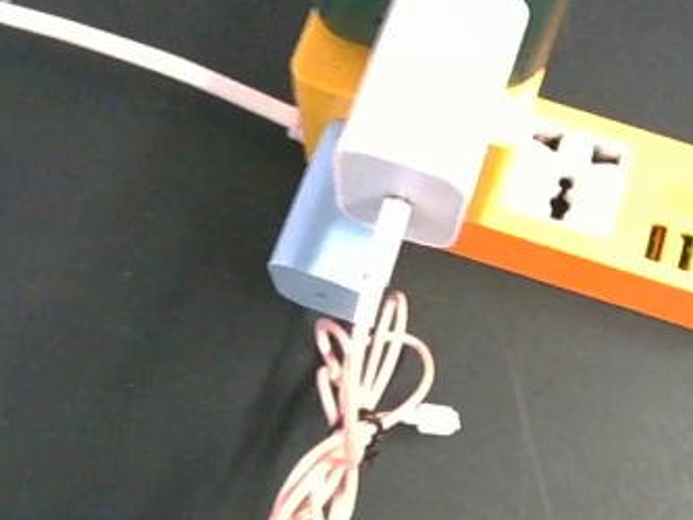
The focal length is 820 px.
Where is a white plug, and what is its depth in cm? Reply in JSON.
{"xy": [427, 117], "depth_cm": 15.4}
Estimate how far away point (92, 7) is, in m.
0.303
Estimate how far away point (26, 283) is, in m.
0.277
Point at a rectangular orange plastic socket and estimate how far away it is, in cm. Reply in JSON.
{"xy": [689, 238], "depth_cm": 26.0}
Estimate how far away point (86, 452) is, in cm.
26.4
